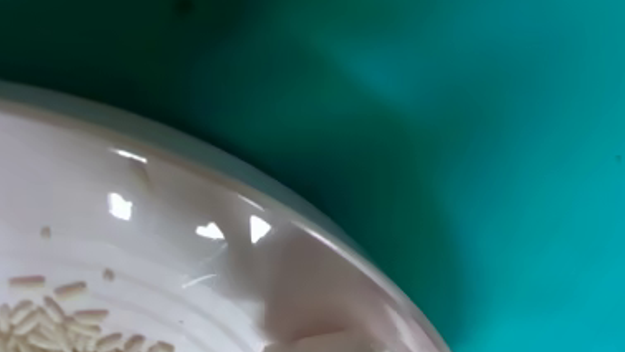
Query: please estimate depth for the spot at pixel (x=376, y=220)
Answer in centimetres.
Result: Approximately 9.8 centimetres.
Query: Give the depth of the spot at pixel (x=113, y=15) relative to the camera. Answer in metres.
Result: 0.077 metres from the camera.
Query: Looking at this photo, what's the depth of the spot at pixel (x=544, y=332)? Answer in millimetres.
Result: It's 118 millimetres away.
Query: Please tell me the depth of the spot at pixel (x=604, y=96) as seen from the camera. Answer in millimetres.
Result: Somewhere near 86 millimetres.
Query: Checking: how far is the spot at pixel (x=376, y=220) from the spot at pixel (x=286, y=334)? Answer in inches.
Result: Just about 1.1 inches.
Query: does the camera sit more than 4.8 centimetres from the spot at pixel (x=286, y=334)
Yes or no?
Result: Yes.
